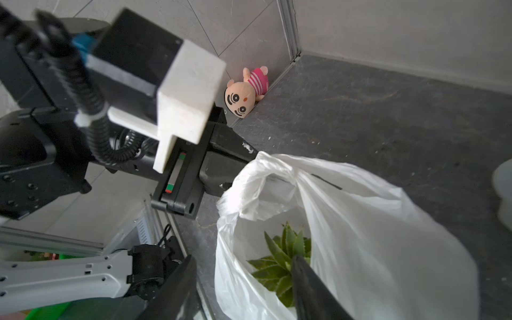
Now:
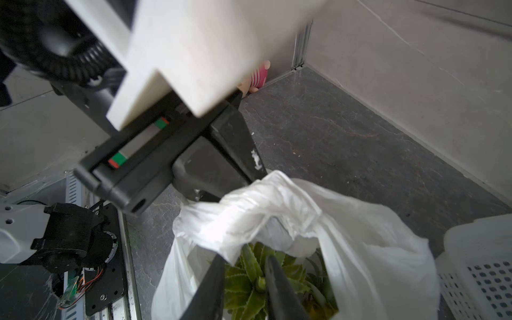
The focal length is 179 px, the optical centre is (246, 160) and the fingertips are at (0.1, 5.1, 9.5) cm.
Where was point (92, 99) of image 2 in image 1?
[139, 164]
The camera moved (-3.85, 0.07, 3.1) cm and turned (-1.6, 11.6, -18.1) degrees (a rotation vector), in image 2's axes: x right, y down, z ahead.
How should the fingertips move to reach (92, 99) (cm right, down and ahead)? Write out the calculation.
Match in image 1: (139, 164)
Lens distortion: small, but non-square pixels can throw off triangulation
Depth ≈ 9.5 cm
Right of the camera ≈ -8.2 cm
Down from the camera ≈ -3.0 cm
Offset = (right, down, depth) - fingertips = (-8.2, -3.0, 9.5) - (0.1, 5.1, 9.5) = (-8.3, -8.1, 0.0) cm
Is that point where the fingertips would close? no
